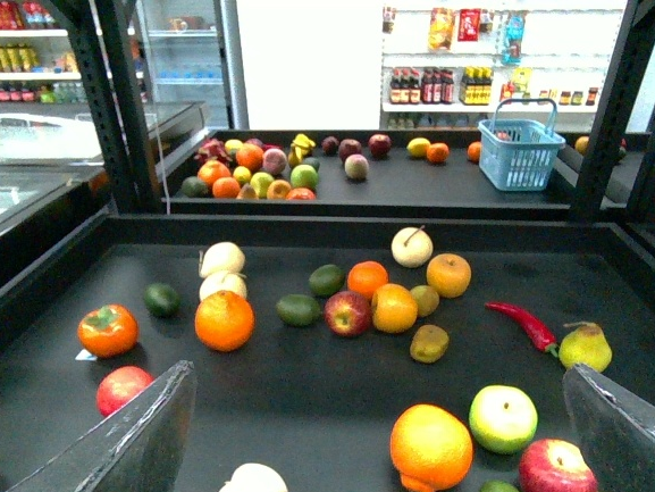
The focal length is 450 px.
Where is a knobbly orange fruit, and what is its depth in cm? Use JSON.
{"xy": [430, 445], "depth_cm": 50.3}
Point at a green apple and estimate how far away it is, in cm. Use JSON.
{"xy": [504, 418], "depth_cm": 56.3}
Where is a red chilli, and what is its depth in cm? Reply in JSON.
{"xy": [522, 324], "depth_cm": 79.4}
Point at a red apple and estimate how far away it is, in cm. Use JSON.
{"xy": [556, 477], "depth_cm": 48.4}
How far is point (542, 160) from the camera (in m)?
1.38
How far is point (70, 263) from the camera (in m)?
0.92
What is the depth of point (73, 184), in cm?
102.9
